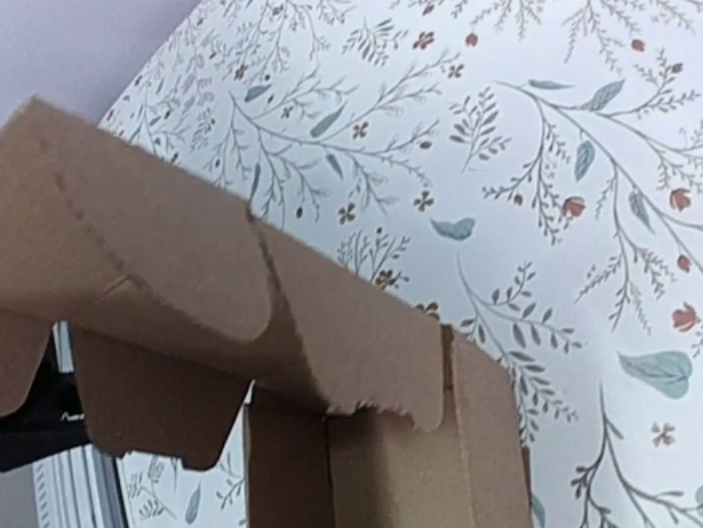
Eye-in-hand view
Q: Say the depth of the spot at (10, 50). Tell me briefly.
A: The camera sees the spot at (10, 50) at a depth of 0.608 m.
Q: Estimate, in the real 3D scene, the distance from the spot at (562, 440) to the spot at (527, 266). Tell me briefly.
A: The straight-line distance between the spot at (562, 440) and the spot at (527, 266) is 0.085 m.
Q: Depth to the spot at (612, 405), please. Tell me briefly.
A: The distance between the lens and the spot at (612, 405) is 0.208 m.
